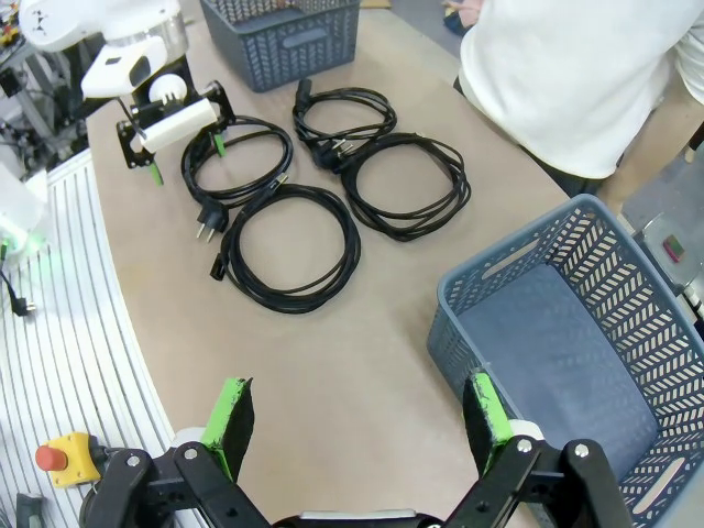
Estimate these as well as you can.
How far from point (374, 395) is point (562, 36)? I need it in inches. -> About 19.8in
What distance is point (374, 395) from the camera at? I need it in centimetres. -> About 39.7cm
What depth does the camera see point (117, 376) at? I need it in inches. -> About 21.0in
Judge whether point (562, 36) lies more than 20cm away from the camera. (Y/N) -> Y
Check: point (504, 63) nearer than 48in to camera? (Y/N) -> Y
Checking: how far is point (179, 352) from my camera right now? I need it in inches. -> About 16.4in
